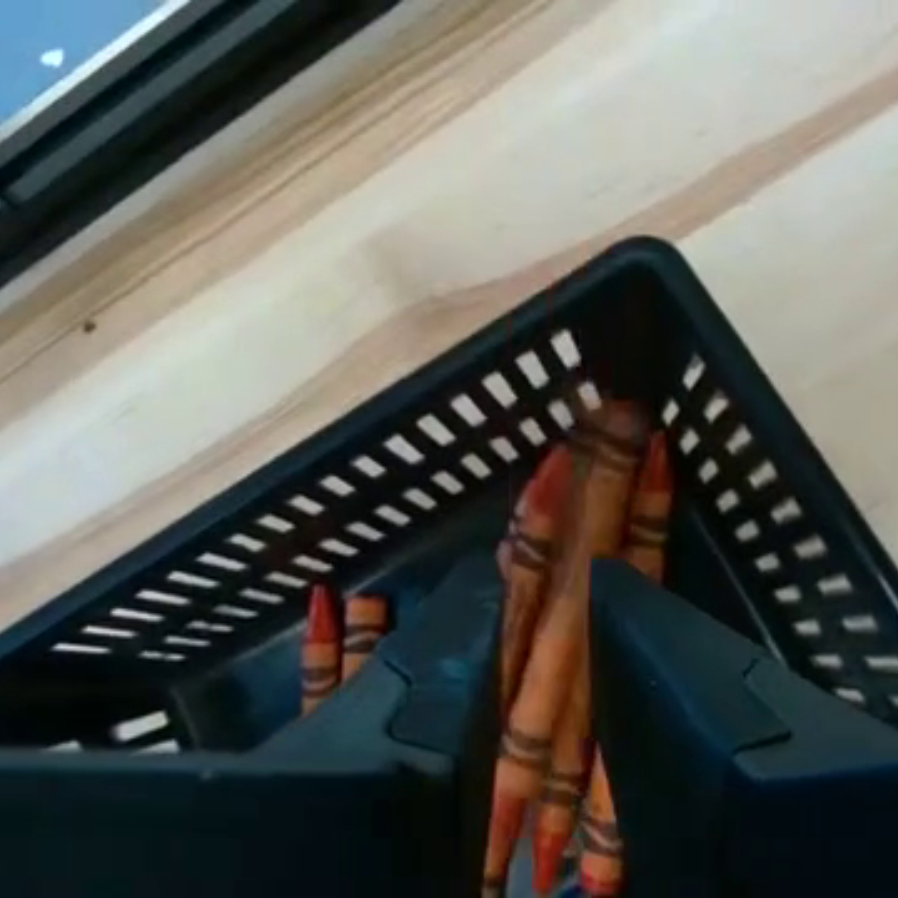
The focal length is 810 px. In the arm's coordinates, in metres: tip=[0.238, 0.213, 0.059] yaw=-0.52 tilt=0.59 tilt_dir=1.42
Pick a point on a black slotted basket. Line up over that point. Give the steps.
Black slotted basket: at (769, 540)
Going straight down, the gripper lands at: (599, 604)
Offset right in the picture ≈ 0.033 m
Offset up in the picture ≈ 0.011 m
Picture right, in the arm's axes = (cos(yaw), sin(yaw)) = (cos(-0.52), sin(-0.52)) = (0.868, -0.497)
Picture up, in the arm's axes = (-sin(yaw), cos(yaw)) = (0.497, 0.868)
Move = offset right × picture right + offset up × picture up = 0.033 × (0.868, -0.497) + 0.011 × (0.497, 0.868) = (0.034, -0.007) m
New position = tip + move = (0.238, 0.213) + (0.034, -0.007) = (0.272, 0.206) m
Length of the move = √(0.034² + (-0.007)²) = 0.035 m
Lined up before the move (within 0.02 m)? 0.035 ≥ 0.02, so no
